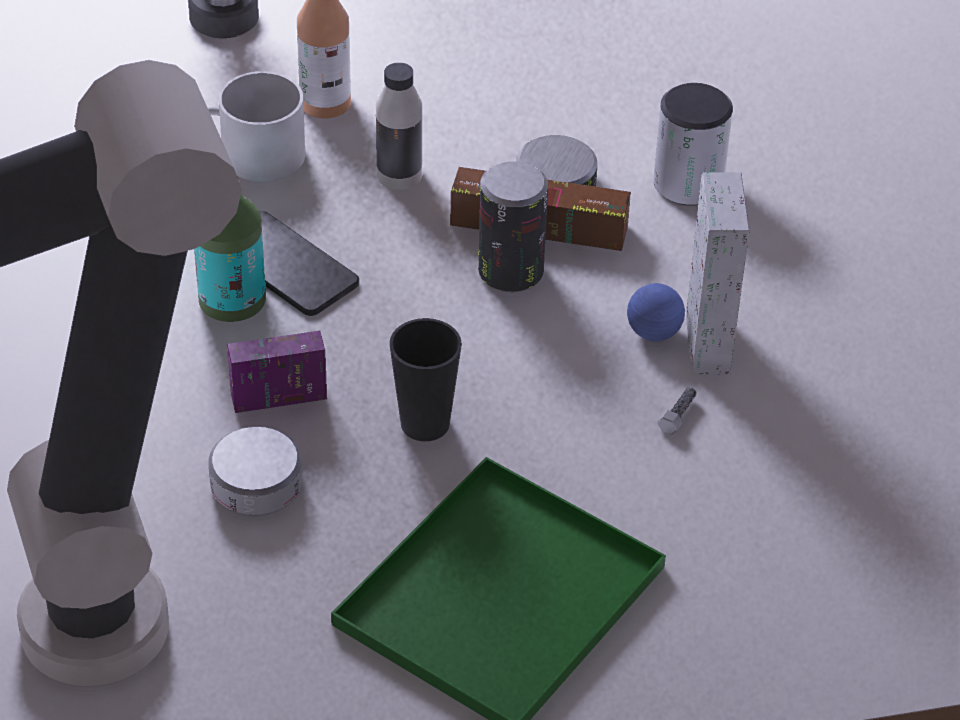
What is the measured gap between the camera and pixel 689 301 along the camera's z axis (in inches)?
91.38

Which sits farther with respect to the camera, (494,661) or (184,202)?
(494,661)

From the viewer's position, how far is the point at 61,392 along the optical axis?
6.082 ft

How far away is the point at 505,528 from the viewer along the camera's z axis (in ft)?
7.056

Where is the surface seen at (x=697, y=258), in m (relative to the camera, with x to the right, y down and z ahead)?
(0.206, -0.096, 2.254)

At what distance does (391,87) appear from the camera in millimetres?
2397

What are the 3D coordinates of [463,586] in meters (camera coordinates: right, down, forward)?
(-0.015, 0.200, 2.102)

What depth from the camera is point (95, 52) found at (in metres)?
2.633

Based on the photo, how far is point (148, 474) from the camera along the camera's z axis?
2.192 m

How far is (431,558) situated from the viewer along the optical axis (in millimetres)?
2124

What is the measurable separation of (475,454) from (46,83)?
716mm

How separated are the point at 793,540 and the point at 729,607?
101mm

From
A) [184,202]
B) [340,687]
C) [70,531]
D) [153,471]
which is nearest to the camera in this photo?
[184,202]

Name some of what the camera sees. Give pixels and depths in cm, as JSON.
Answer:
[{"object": "can", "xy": [255, 471], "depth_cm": 215.1}, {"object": "box", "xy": [716, 272], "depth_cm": 220.1}]

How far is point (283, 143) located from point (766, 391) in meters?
0.569

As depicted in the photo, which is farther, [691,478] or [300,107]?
[300,107]

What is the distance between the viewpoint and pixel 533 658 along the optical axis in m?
2.047

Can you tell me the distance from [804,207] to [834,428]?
0.315m
